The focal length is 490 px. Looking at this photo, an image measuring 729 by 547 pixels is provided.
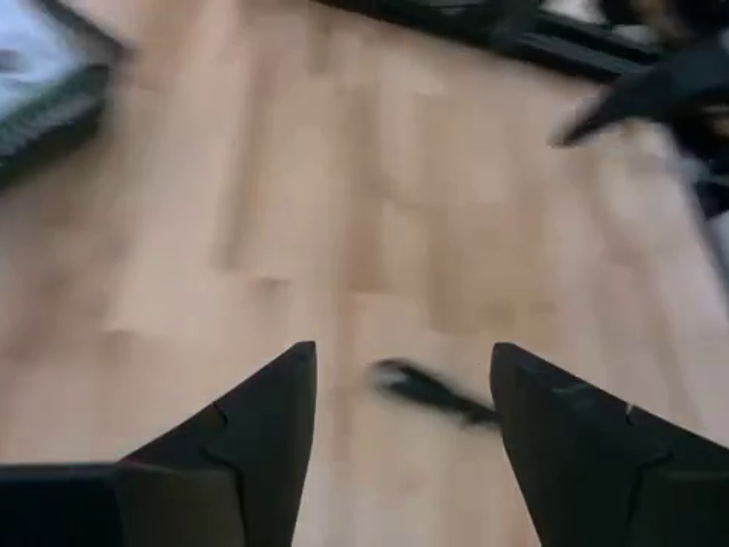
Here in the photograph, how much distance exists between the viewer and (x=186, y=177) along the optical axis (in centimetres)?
31.2

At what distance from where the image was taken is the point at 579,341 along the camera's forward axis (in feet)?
1.145

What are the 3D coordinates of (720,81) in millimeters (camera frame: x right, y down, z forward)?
(166, -89, 228)

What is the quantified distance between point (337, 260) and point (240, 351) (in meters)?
0.087

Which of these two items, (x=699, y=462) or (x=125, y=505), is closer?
(x=125, y=505)

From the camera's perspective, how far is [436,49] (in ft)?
1.522

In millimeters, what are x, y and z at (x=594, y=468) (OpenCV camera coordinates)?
(32, 27, 67)

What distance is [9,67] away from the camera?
9.94 inches

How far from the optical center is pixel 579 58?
1.614 ft

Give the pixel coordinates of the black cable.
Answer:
(432, 391)

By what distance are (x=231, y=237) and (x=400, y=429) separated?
152 mm

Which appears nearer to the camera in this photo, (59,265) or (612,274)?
(59,265)

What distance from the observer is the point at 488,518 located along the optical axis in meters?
0.268

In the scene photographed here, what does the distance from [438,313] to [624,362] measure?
0.147 m

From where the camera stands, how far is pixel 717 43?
9.32 inches

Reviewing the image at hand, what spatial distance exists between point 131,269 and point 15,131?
0.089 metres

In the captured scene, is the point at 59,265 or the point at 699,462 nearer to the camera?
the point at 699,462

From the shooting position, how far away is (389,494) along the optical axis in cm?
25.8
